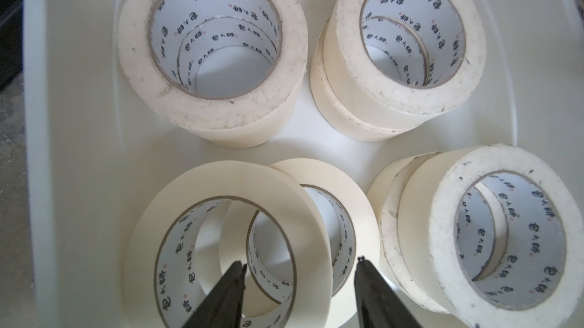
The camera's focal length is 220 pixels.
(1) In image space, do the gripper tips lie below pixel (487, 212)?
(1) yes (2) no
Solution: 1
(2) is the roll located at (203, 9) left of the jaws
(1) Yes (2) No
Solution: 1
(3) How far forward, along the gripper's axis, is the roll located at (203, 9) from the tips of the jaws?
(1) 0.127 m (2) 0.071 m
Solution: 1
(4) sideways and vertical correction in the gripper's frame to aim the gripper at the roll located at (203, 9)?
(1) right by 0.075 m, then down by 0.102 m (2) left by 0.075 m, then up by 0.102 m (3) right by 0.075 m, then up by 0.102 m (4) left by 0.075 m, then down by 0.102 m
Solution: 2
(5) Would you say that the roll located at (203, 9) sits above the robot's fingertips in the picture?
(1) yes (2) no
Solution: 1
